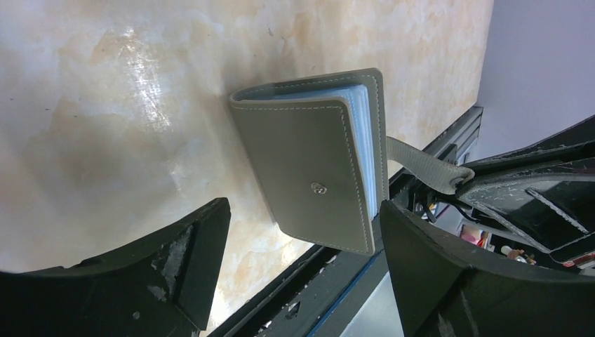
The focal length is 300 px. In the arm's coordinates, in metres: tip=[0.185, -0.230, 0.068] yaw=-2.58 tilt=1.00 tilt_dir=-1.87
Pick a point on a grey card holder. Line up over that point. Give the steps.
Grey card holder: pixel (311, 119)
Going straight down, the gripper lands at: (231, 183)
Error right in the image ≈ 0.004 m
Error up in the image ≈ 0.044 m
Image right, in the arm's axes = (cos(yaw), sin(yaw)) = (cos(-2.58), sin(-2.58)) = (-0.846, -0.533)
Image up, in the arm's axes = (-sin(yaw), cos(yaw)) = (0.533, -0.846)
Move = error right * image right + error up * image up = 0.004 * (-0.846, -0.533) + 0.044 * (0.533, -0.846) = (0.020, -0.039) m
New position = tip + move = (0.185, -0.230) + (0.020, -0.039) = (0.205, -0.269) m
Distance to move = sqrt(0.020^2 + (-0.039)^2) = 0.044 m
Already lined up (within 0.02 m)? 0.044 >= 0.02, so no
